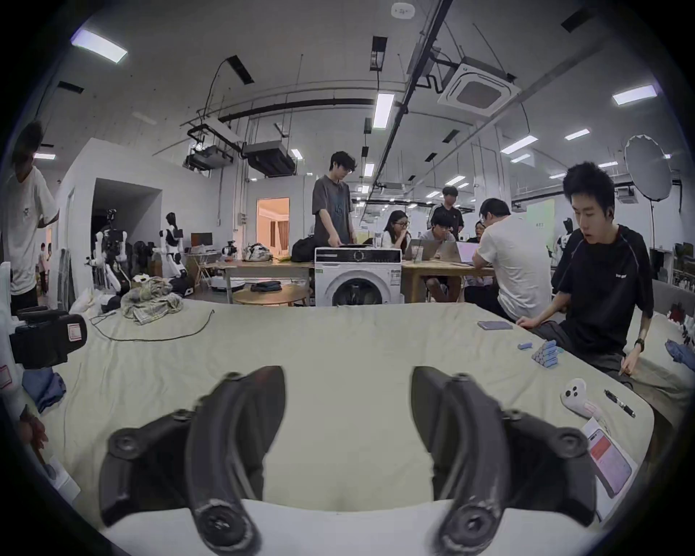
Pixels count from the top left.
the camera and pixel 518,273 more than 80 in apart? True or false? false
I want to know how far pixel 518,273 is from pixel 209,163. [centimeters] around 692.1 cm
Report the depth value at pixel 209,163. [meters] around 4.460 m
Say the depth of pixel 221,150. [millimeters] around 4203 mm
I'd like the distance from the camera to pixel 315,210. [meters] around 1.782 m
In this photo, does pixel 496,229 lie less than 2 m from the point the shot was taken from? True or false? true
